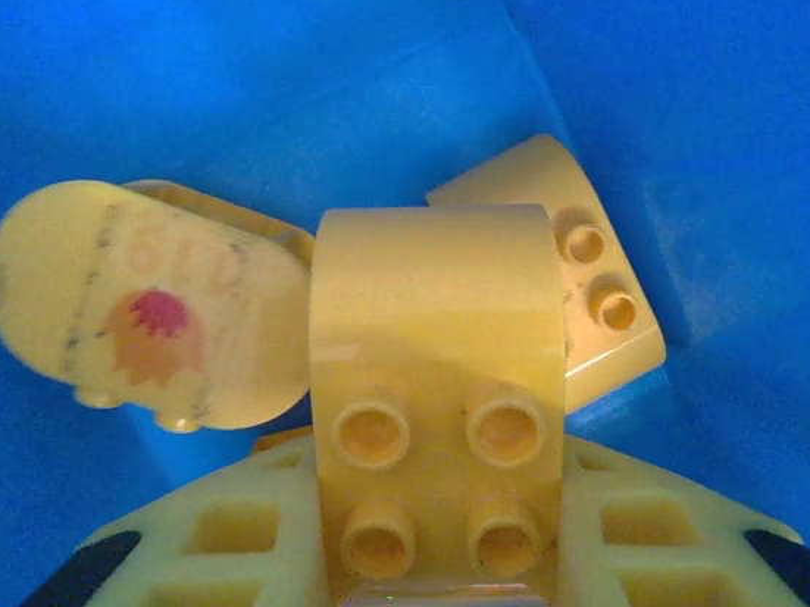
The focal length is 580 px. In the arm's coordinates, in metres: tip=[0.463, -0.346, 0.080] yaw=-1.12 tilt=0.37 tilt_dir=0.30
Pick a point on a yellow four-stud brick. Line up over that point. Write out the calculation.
Yellow four-stud brick: at (438, 343)
Where the gripper would land: (437, 472)
Error right in the image ≈ -0.001 m
Error up in the image ≈ 0.026 m
Image right, in the arm's axes = (cos(yaw), sin(yaw)) = (cos(-1.12), sin(-1.12)) = (0.436, -0.900)
Image up, in the arm's axes = (-sin(yaw), cos(yaw)) = (0.900, 0.436)
Move = error right × image right + error up × image up = -0.001 × (0.436, -0.900) + 0.026 × (0.900, 0.436) = (0.023, 0.012) m
New position = tip + move = (0.463, -0.346) + (0.023, 0.012) = (0.486, -0.334) m
Distance to move = √(0.023² + 0.012²) = 0.026 m
Lined up before moving (within 0.02 m)? 0.026 ≥ 0.02, so no
